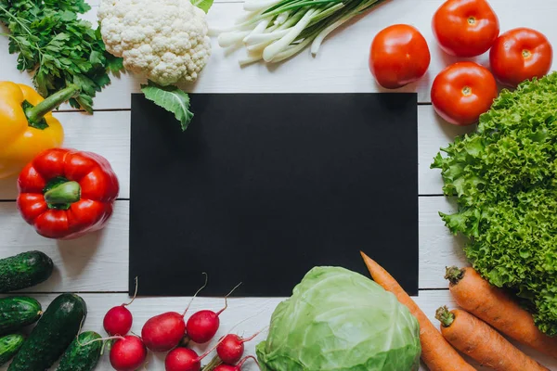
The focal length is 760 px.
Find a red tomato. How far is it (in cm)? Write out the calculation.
Position in the image: (463, 93)
Endpoints: (436, 111), (490, 73)
Size in the image = √((490 − 436)² + (111 − 73)²) = 66 px
Actual size ≈ 6.2 cm
Distance = focal length × actual size ÷ size in the image = 760 × 6.2 ÷ 66 = 71.4 cm
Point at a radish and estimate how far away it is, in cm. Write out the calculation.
Position in the image: (166, 328)
Endpoints: (147, 347), (206, 275)
Size in the image = √((206 − 147)² + (347 − 275)²) = 93 px
Actual size ≈ 8.8 cm
Distance = focal length × actual size ÷ size in the image = 760 × 8.8 ÷ 93 = 71.9 cm
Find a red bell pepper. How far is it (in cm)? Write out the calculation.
Position in the image: (67, 193)
Endpoints: (18, 200), (118, 185)
Size in the image = √((118 − 18)² + (200 − 185)²) = 101 px
Actual size ≈ 9.3 cm
Distance = focal length × actual size ÷ size in the image = 760 × 9.3 ÷ 101 = 70.0 cm
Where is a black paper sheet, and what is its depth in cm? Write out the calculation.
Position in the image: (271, 191)
Endpoints: (132, 211), (416, 172)
Size in the image = √((416 − 132)² + (211 − 172)²) = 287 px
Actual size ≈ 28.2 cm
Distance = focal length × actual size ÷ size in the image = 760 × 28.2 ÷ 287 = 74.7 cm
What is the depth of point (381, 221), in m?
0.749
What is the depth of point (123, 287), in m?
0.756
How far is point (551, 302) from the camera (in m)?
0.682
